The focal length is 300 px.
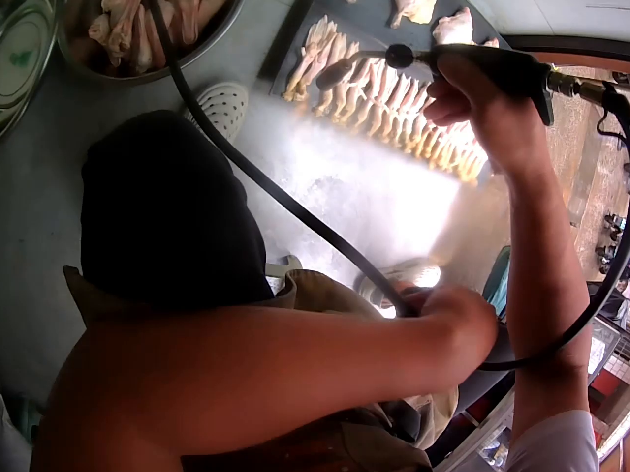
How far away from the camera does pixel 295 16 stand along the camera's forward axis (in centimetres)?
49.0

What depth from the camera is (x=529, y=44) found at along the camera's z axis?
68.8cm

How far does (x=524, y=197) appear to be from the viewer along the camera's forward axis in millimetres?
198

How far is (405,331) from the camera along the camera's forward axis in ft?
0.588

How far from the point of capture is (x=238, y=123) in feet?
1.713

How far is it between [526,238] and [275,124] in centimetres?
53.5

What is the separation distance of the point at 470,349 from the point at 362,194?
1.938 feet

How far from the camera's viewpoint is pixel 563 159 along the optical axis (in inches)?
87.20

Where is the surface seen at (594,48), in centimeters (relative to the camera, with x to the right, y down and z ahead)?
(82.3, -58.6, 48.2)

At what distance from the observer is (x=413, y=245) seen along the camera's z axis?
2.894ft

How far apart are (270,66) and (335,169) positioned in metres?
0.286

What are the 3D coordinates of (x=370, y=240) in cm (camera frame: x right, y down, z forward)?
(14.9, 1.3, 81.4)

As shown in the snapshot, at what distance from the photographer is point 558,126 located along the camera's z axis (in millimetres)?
2003

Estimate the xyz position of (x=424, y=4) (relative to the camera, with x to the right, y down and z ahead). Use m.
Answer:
(0.227, -0.530, 0.506)

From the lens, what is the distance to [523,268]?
0.227 meters
